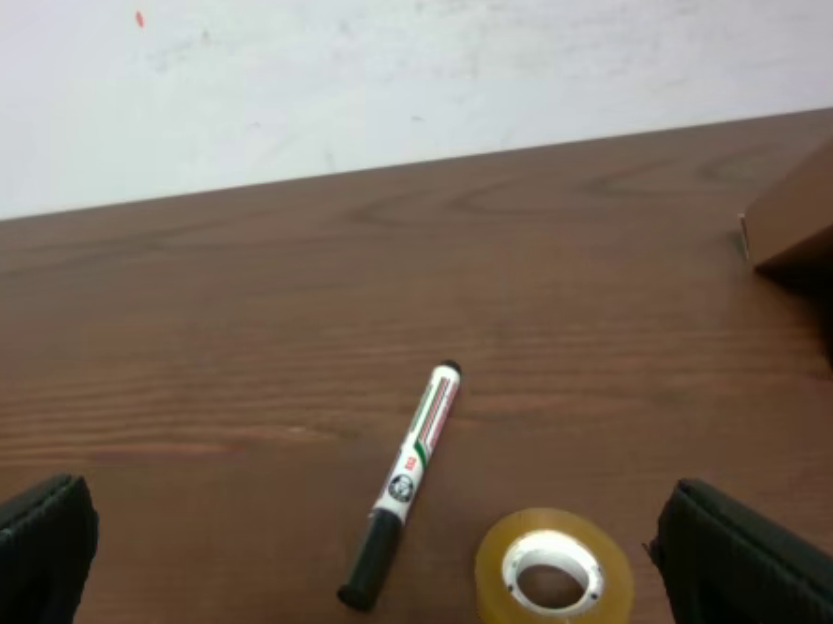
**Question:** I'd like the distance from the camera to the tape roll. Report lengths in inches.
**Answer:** 9.1 inches.

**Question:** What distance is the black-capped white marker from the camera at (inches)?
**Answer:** 9.3 inches.

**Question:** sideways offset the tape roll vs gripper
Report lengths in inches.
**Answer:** Right: 2.6 inches.

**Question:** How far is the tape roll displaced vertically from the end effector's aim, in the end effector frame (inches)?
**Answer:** Down: 4.5 inches.

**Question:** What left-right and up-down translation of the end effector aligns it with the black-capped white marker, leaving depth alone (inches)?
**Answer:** Left: 0.1 inches, down: 5.3 inches.

